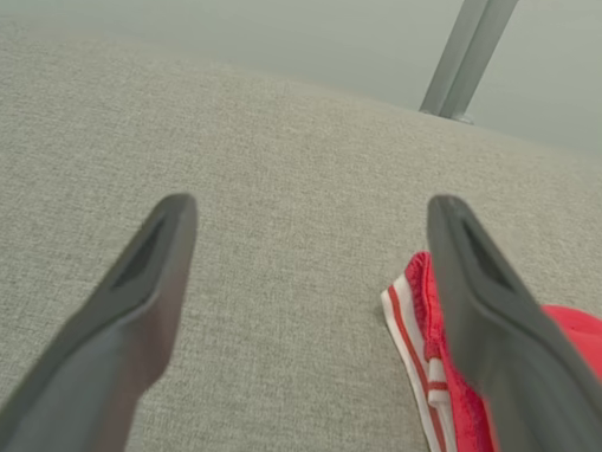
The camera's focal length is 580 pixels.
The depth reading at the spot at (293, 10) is 69.8 centimetres.
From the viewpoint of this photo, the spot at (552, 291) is 32.2 centimetres away.
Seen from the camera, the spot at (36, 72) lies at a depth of 36.1 centimetres.
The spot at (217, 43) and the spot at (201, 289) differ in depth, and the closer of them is the spot at (201, 289).
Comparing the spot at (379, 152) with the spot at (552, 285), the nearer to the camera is the spot at (552, 285).
